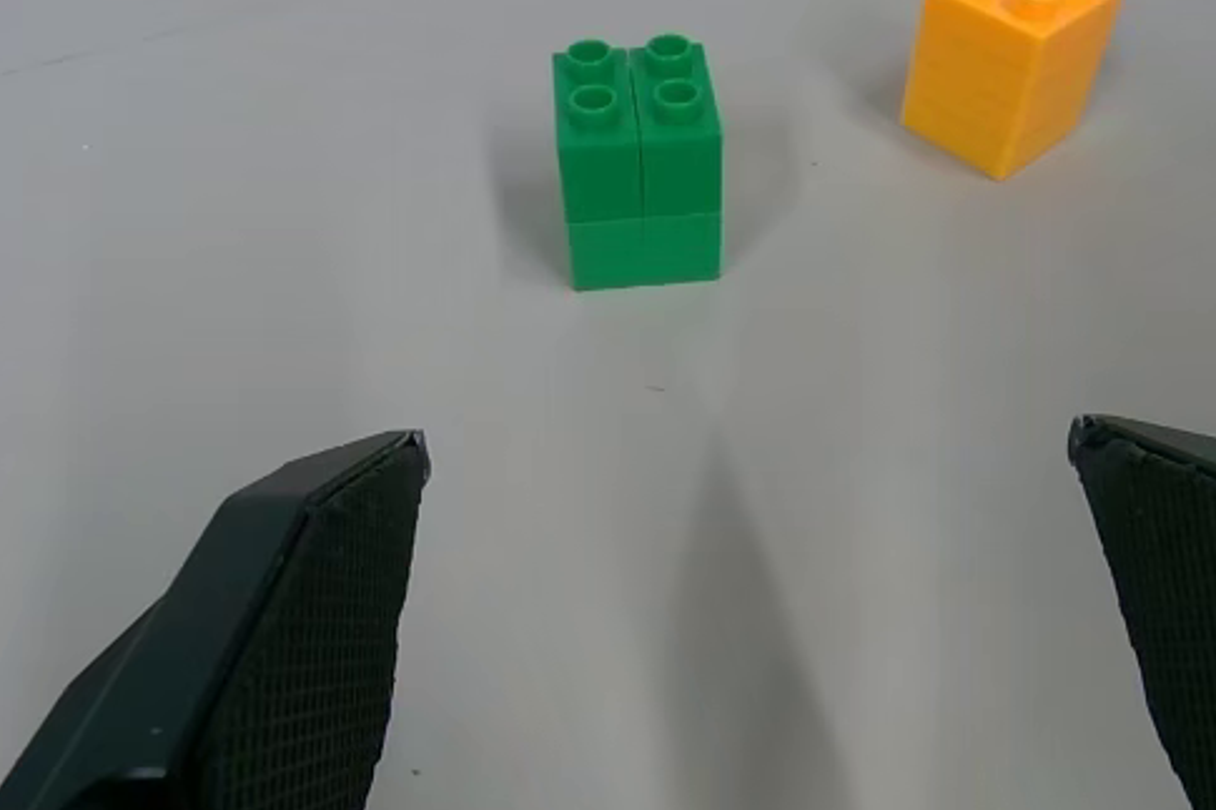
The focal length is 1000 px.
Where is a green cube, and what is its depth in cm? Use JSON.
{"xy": [600, 166], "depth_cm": 18.1}
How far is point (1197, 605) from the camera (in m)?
0.079
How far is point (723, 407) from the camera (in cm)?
18.9
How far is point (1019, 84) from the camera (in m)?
0.207
